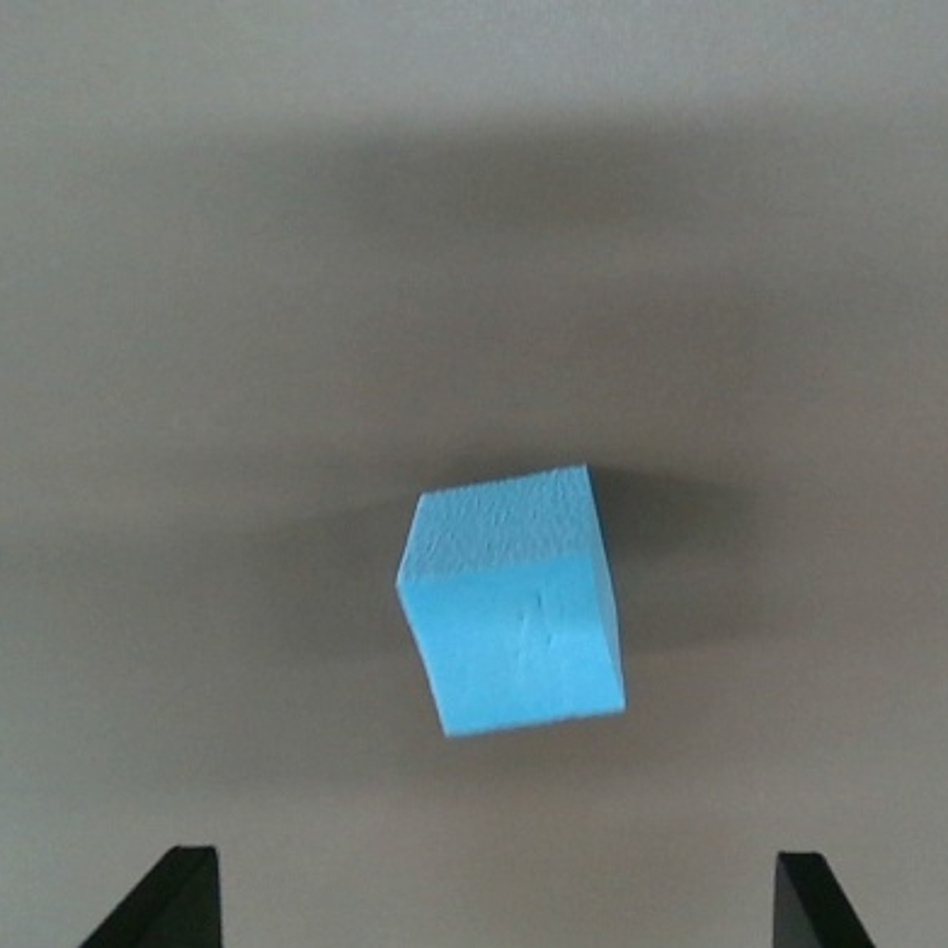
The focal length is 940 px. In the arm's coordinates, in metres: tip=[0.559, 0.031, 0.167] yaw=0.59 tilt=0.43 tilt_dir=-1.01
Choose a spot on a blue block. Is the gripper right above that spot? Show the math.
Blue block: pixel (500, 583)
Going straight down, the gripper lands at: (534, 431)
Gap right in the image ≈ -0.009 m
Gap up in the image ≈ -0.017 m
Image right, in the arm's axes = (cos(yaw), sin(yaw)) = (cos(0.59), sin(0.59)) = (0.831, 0.556)
Image up, in the arm's axes = (-sin(yaw), cos(yaw)) = (-0.556, 0.831)
Move = gap right * image right + gap up * image up = -0.009 * (0.831, 0.556) + (-0.017) * (-0.556, 0.831) = (0.002, -0.019) m
Goal = tip + move = (0.559, 0.031) + (0.002, -0.019) = (0.561, 0.012) m
Distance to move = sqrt(0.002^2 + (-0.019)^2) = 0.019 m
Lined up (within 0.02 m)? 0.019 < 0.02, so yes
